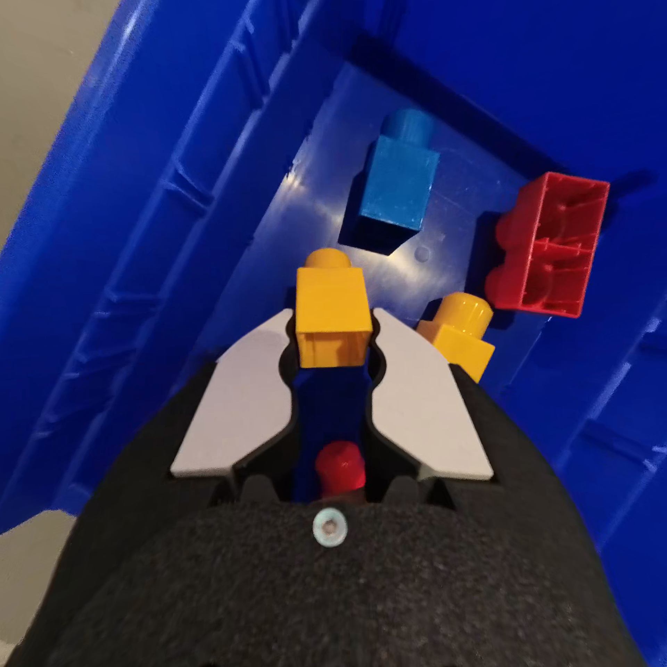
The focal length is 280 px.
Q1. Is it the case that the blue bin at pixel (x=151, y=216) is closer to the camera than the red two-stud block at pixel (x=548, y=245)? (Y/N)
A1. Y

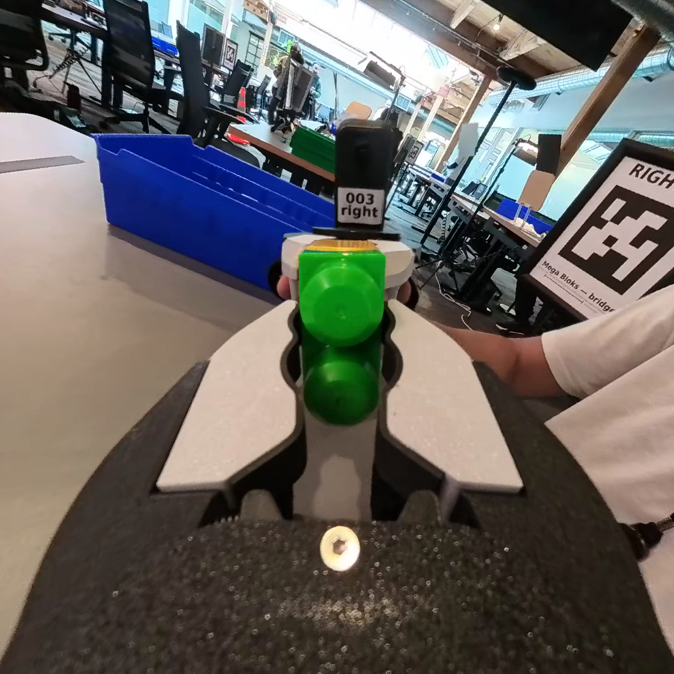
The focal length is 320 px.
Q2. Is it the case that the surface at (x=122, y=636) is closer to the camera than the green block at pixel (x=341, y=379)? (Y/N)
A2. Y

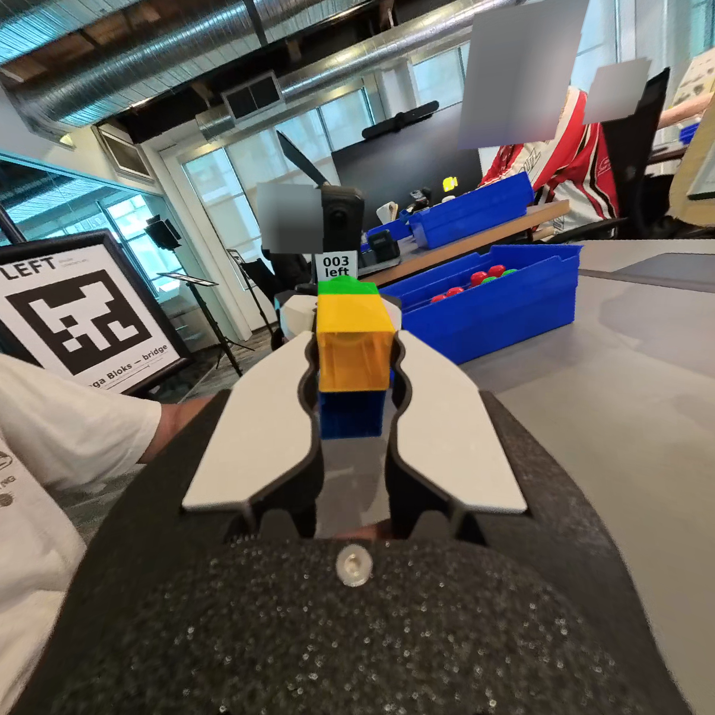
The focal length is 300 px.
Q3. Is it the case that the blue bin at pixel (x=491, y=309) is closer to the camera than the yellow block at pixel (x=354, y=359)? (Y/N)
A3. N

